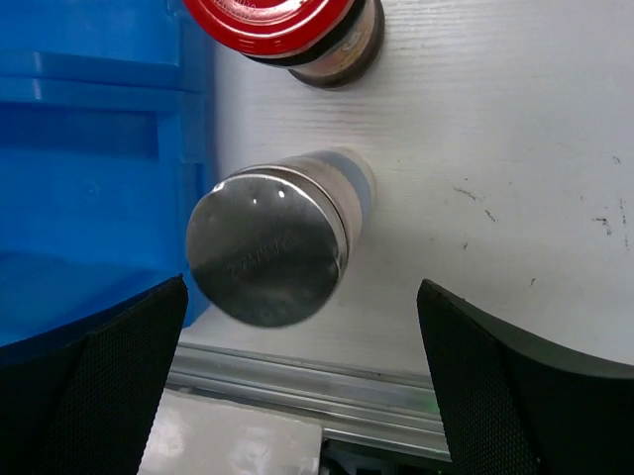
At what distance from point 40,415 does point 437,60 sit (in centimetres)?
25.2

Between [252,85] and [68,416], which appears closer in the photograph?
[68,416]

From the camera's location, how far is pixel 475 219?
25.7 centimetres

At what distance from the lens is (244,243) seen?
132 mm

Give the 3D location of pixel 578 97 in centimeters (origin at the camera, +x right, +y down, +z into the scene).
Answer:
(15.4, -8.6, 22.6)

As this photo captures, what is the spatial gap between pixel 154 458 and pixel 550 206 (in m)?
0.41

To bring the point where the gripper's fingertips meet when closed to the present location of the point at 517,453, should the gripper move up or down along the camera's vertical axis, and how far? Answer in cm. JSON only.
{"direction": "down", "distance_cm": 2.5}

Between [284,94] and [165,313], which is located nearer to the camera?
[165,313]

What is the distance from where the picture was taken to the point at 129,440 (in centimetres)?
10.5

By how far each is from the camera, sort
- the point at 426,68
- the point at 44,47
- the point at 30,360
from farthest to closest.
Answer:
the point at 44,47
the point at 426,68
the point at 30,360

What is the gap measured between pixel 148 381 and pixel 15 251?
31.6 cm

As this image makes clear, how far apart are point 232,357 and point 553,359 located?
0.959ft

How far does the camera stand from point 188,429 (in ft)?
1.17

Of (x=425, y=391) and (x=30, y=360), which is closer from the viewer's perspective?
(x=30, y=360)

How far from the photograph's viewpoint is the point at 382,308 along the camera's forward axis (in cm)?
28.9

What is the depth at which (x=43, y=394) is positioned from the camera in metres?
0.07

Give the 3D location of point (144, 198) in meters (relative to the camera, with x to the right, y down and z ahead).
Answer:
(-0.136, -0.035, 0.303)

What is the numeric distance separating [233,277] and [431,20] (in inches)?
7.87

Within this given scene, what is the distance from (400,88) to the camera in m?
0.24

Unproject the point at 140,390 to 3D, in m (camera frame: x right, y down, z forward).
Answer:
(-0.051, 0.043, 0.112)

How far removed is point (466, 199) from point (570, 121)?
0.07 metres

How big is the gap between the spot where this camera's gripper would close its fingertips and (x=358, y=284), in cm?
14.4

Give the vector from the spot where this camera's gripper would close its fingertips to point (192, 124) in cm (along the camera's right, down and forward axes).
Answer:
(-7.0, -9.0, 8.7)

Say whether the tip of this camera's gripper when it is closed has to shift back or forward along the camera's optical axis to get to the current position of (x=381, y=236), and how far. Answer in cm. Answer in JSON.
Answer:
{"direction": "forward", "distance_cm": 12.4}

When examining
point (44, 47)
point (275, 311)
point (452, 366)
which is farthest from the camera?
point (44, 47)

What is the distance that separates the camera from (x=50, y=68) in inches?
6.85

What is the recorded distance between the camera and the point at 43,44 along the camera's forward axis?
0.929ft
